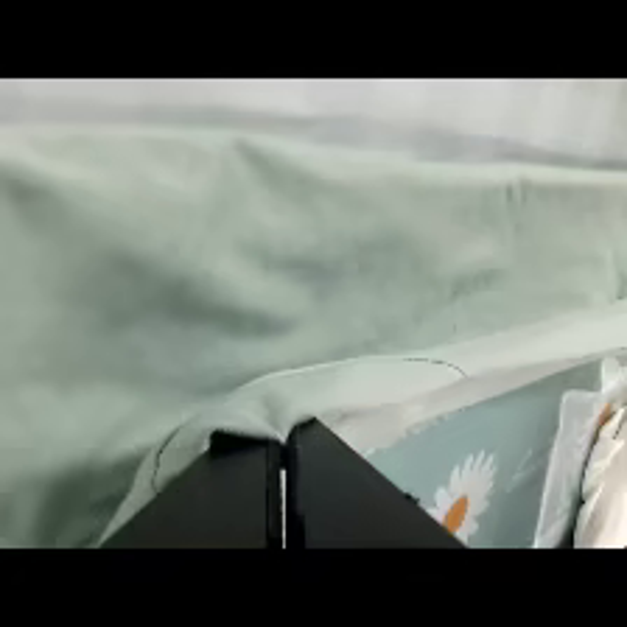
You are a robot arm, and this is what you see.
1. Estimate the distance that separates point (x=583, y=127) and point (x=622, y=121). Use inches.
Just about 2 in.
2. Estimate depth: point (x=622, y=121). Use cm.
The depth is 48 cm.
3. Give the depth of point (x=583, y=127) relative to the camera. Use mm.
It's roughly 444 mm from the lens.
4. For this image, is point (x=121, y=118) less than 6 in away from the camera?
no
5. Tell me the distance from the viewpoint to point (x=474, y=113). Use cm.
Approximately 35 cm.
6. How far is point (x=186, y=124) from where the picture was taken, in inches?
9 in from the camera.
